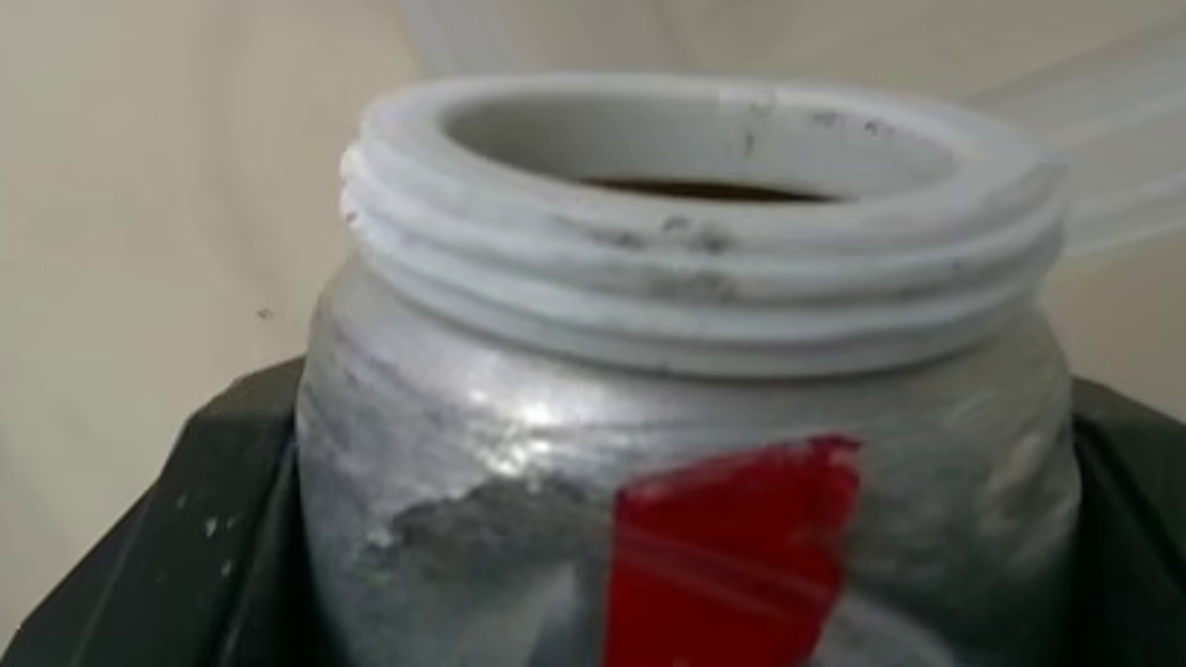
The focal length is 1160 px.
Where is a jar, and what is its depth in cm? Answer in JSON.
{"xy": [680, 627], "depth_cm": 5.9}
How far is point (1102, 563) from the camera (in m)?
0.070
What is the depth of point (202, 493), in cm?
6.9
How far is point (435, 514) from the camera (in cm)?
6.2
